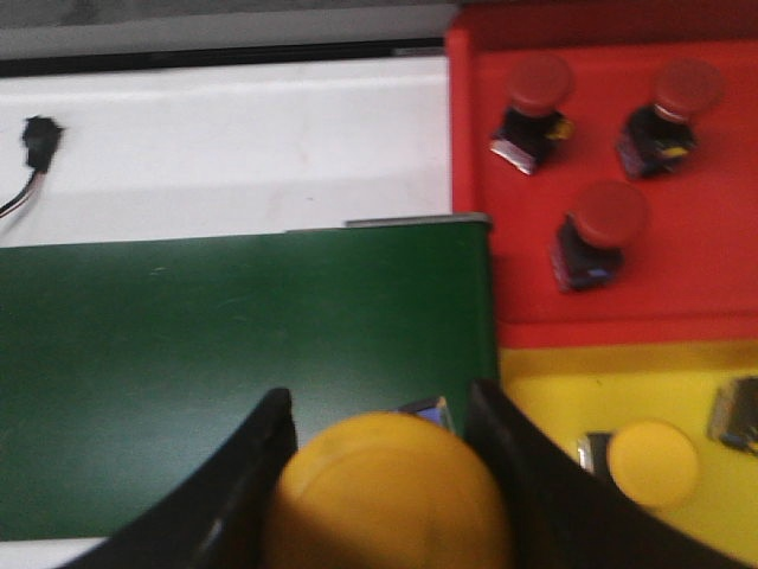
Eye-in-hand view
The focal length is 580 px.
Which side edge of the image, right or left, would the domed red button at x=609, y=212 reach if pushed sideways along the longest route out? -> left
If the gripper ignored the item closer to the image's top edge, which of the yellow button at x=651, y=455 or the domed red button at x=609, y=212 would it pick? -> the yellow button
